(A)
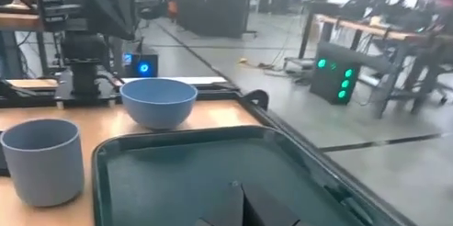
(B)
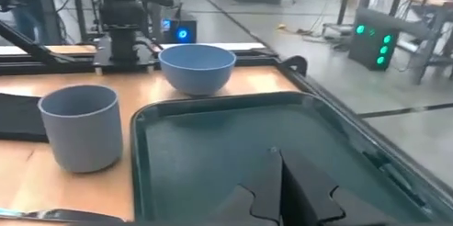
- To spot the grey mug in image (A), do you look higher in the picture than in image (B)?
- no
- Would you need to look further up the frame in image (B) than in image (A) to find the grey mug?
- yes
